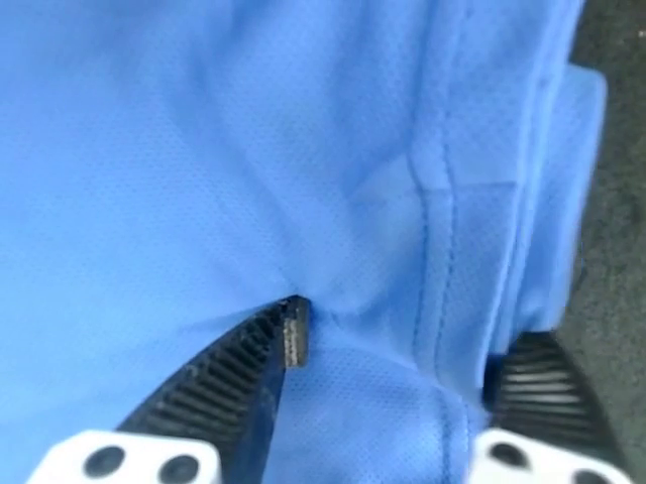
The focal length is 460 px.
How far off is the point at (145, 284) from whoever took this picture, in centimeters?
12.9 cm.
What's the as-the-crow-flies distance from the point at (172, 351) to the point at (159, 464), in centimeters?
6.3 cm.
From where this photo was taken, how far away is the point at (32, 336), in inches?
5.2 in.
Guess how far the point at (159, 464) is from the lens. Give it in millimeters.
74 mm.
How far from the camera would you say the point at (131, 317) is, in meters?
0.131 m.
